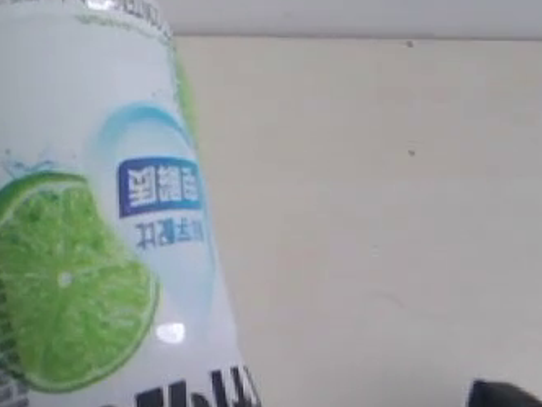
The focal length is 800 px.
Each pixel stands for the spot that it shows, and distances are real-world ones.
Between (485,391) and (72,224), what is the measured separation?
0.226 feet

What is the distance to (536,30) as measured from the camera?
0.284 metres

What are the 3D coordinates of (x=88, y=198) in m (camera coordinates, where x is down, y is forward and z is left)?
(-0.001, 0.136, 0.031)

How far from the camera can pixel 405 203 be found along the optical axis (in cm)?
24.4

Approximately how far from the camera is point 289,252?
0.731ft

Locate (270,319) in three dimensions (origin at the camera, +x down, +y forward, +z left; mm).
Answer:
(30, 212, 0)

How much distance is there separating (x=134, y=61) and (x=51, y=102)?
0.020m

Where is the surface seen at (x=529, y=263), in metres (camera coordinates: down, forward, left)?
(0.018, 0.250, -0.075)

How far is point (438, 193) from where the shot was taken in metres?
0.250

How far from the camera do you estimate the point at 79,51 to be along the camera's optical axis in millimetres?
147

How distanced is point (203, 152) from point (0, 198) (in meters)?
0.099

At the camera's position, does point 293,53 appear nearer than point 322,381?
No

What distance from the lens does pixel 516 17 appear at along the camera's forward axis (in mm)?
273

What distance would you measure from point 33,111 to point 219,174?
0.092 meters

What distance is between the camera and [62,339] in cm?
12.7

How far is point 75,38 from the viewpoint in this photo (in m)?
0.148

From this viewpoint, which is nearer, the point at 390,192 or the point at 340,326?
the point at 340,326

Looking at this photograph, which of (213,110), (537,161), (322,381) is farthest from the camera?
(537,161)

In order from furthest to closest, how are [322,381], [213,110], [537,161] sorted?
[537,161]
[213,110]
[322,381]

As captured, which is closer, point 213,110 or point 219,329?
point 219,329

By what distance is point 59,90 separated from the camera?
0.465 ft

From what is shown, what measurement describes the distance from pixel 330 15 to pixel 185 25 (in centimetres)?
4.5

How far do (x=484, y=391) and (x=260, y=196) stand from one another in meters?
0.118
